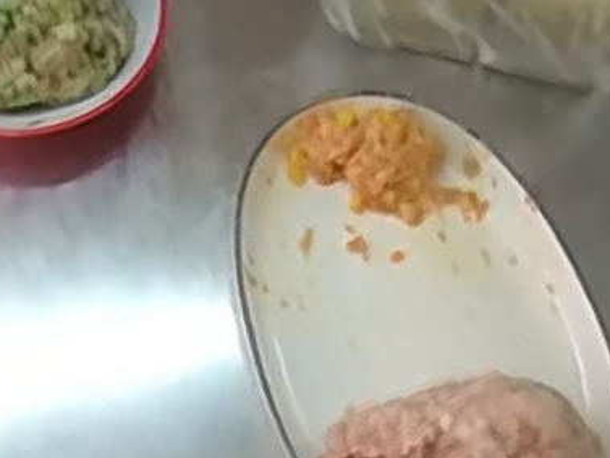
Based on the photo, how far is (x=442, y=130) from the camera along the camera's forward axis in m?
0.71

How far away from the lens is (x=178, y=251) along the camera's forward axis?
2.265 ft

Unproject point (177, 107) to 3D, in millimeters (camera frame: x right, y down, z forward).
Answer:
(-82, -77, 727)

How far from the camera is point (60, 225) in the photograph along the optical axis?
2.274ft

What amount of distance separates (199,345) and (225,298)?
0.106 ft

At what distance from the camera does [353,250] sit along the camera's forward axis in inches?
27.40

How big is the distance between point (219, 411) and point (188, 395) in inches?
0.79

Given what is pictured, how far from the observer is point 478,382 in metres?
0.61

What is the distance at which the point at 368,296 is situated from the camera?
0.68m

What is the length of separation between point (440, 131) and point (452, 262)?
0.08m

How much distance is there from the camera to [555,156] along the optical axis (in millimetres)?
768

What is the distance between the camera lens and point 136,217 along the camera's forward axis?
697 millimetres

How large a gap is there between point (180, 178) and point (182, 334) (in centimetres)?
10.1

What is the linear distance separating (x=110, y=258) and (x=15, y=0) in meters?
0.16

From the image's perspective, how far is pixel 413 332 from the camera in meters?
0.68

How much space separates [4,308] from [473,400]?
0.905 feet

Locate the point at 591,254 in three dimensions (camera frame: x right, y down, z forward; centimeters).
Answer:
(18.3, 1.6, 75.0)

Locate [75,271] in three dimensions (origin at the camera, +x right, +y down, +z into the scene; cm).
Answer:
(-13.8, 2.5, 68.4)
